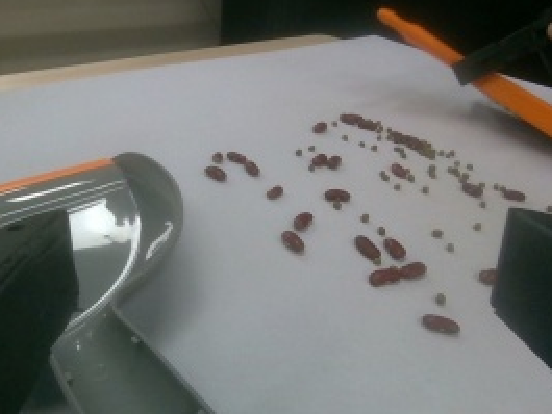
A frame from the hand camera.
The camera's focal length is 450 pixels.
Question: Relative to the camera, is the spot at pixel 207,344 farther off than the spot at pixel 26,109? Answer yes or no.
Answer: No

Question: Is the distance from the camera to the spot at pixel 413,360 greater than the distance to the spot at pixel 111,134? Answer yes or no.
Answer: No

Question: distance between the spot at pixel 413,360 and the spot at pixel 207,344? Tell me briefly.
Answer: 8.8 centimeters or so.

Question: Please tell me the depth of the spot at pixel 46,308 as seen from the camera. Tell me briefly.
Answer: Roughly 7.6 centimeters from the viewpoint.

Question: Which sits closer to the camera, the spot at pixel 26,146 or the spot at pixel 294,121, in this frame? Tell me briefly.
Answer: The spot at pixel 26,146, I think.

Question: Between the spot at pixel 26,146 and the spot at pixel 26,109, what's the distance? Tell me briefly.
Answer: 6.8 centimeters or so.

